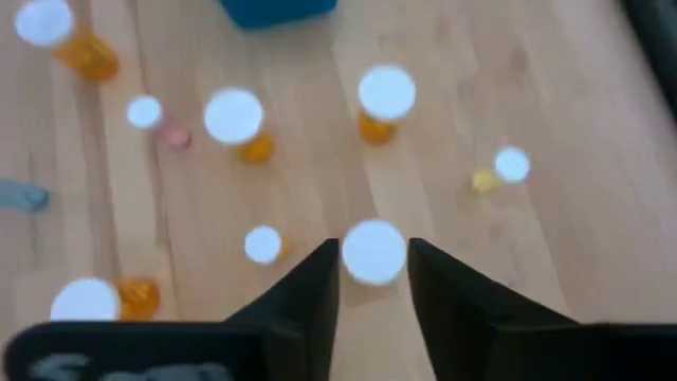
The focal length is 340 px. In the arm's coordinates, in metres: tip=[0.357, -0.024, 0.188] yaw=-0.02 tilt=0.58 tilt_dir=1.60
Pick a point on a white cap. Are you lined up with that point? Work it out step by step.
White cap: at (374, 245)
Where the gripper would land: (361, 260)
Gap right in the picture ≈ 0.010 m
Gap up in the picture ≈ 0.010 m
Picture right, in the arm's axes = (cos(yaw), sin(yaw)) = (cos(-0.02), sin(-0.02)) = (1.000, -0.020)
Picture up, in the arm's axes = (-sin(yaw), cos(yaw)) = (0.020, 1.000)
Move = gap right * picture right + gap up * picture up = 0.010 * (1.000, -0.020) + 0.010 * (0.020, 1.000) = (0.010, 0.010) m
Target = tip + move = (0.357, -0.024) + (0.010, 0.010) = (0.367, -0.014) m
Length of the move = sqrt(0.010^2 + 0.010^2) = 0.014 m
Lined up (within 0.02 m)? 0.014 < 0.02, so yes
